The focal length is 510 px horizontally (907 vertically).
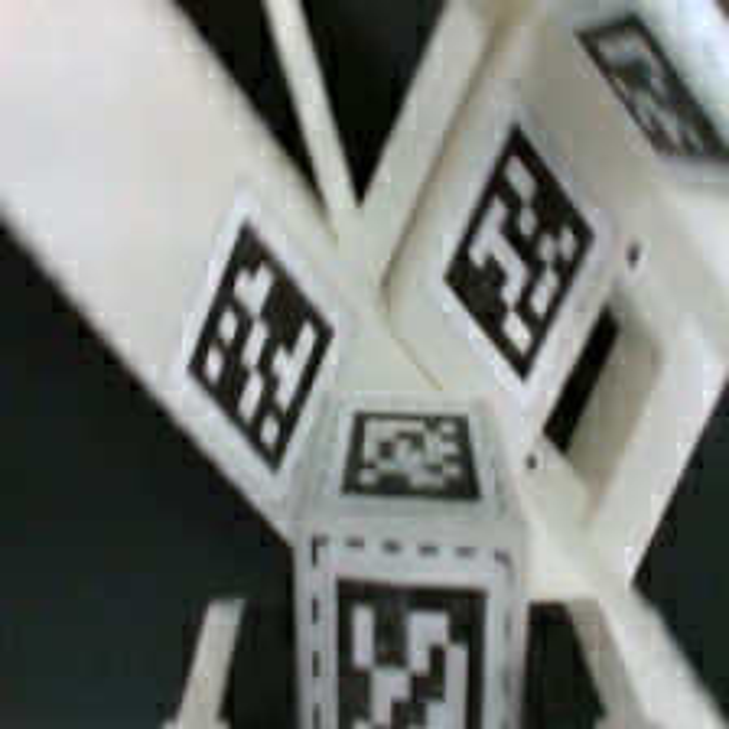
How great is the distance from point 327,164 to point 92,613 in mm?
171

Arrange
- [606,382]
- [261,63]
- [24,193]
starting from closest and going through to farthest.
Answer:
1. [24,193]
2. [261,63]
3. [606,382]

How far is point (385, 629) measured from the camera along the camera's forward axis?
6.6 centimetres

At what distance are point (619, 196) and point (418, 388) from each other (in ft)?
0.14

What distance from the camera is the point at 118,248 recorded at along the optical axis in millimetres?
95

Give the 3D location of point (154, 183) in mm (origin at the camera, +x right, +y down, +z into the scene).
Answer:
(-39, -18, 94)

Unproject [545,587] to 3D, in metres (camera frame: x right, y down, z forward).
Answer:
(0.037, 0.027, 0.109)

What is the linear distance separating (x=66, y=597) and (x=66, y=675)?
0.068 ft

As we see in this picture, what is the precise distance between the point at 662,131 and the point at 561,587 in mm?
55

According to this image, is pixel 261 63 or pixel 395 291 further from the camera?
pixel 261 63

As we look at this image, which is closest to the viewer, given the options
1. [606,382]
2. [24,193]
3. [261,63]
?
[24,193]

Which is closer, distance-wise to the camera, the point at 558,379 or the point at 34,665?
the point at 558,379

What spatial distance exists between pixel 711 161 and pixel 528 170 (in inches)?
1.15

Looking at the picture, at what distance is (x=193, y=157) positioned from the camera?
94mm

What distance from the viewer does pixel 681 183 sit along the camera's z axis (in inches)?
3.59

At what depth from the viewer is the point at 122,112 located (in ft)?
0.30

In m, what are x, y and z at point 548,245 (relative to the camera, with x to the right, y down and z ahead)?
(0.034, -0.012, 0.099)

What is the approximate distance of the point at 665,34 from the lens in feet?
0.21

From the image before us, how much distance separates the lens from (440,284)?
0.326 feet

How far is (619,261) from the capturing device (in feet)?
0.33

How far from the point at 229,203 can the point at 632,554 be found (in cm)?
16.2

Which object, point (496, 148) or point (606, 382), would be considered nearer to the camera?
point (496, 148)

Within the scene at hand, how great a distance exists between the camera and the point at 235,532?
20.9 cm
